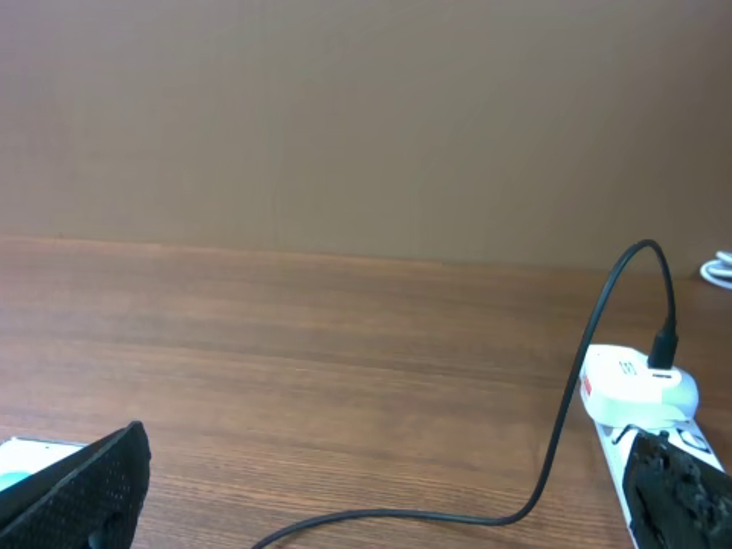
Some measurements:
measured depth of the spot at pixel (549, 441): 13.5 inches
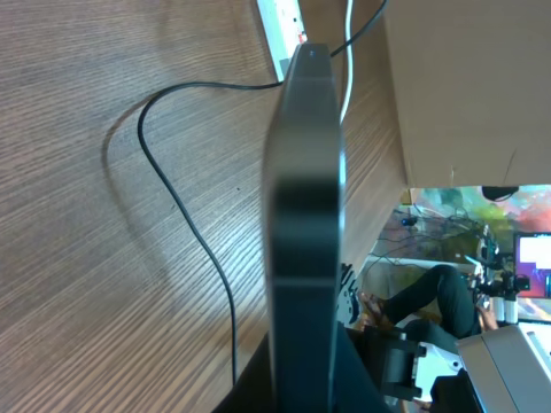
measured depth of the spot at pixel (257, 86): 17.3 inches
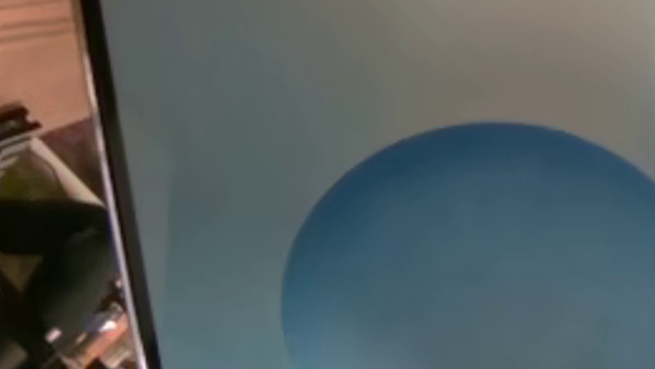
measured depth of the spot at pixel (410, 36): 2.7 inches
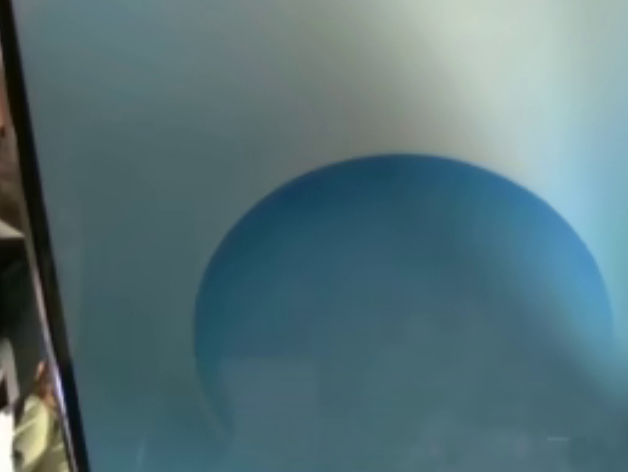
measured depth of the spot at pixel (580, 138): 2.6 inches
